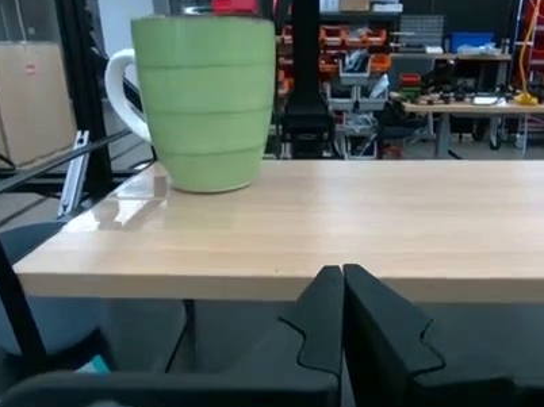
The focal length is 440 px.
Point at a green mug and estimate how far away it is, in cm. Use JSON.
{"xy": [200, 57], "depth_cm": 24.9}
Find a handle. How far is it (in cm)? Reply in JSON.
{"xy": [122, 61], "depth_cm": 30.6}
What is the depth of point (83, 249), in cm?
21.7
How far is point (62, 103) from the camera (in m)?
3.546
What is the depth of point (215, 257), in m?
0.207
